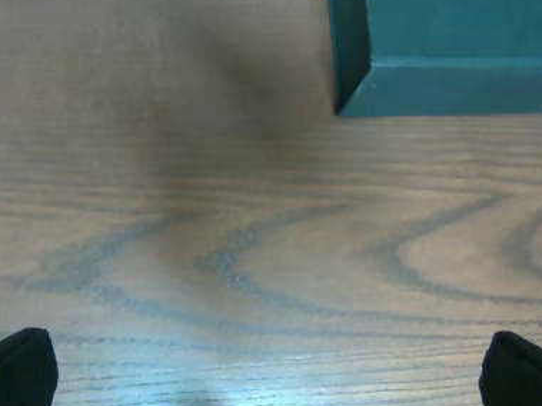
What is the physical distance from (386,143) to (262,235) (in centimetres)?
11.0

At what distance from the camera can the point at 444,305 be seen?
1.029 feet

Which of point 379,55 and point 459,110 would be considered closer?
point 379,55

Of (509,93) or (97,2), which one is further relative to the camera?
(97,2)

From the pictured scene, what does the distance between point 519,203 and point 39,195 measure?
0.329m

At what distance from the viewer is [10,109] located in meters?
0.303

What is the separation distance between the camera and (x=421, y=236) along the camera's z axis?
1.050 ft

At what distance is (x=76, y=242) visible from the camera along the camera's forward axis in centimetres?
29.3

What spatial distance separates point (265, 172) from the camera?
31.5 cm

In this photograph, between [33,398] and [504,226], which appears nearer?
[33,398]

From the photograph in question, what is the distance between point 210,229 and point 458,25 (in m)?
0.191

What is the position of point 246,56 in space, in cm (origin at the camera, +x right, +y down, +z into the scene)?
(-1.7, -10.4, 32.8)

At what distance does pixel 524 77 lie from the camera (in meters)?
0.276

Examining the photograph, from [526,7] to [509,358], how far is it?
0.251 meters

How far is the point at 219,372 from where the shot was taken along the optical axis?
290 mm

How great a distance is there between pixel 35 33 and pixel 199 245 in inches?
7.31

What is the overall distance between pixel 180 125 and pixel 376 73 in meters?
0.134

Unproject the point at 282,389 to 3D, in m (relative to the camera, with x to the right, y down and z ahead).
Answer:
(0.007, 0.116, 0.293)

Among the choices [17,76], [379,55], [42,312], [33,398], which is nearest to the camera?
[33,398]

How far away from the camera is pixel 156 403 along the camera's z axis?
0.928ft

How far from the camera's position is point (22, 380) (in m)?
0.088

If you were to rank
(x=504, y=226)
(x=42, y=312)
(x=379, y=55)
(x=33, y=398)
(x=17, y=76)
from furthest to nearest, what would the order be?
(x=504, y=226) > (x=17, y=76) > (x=42, y=312) > (x=379, y=55) > (x=33, y=398)

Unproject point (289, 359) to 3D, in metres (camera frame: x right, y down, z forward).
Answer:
(0.012, 0.099, 0.296)
